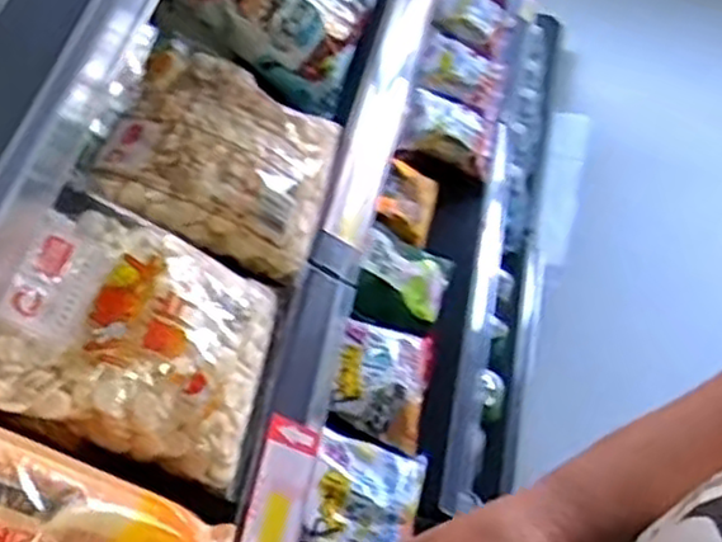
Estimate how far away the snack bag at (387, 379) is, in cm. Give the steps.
Opposite edges: (396, 330), (373, 439)
Actual size ≈ 14.9 cm
Size in the image = √((396 - 373)² + (439 - 330)²) = 111 px
Focal length ≈ 840 px
Distance from the camera = focal length × actual size / size in the image = 840 × 14.9 / 111 = 112.8 cm
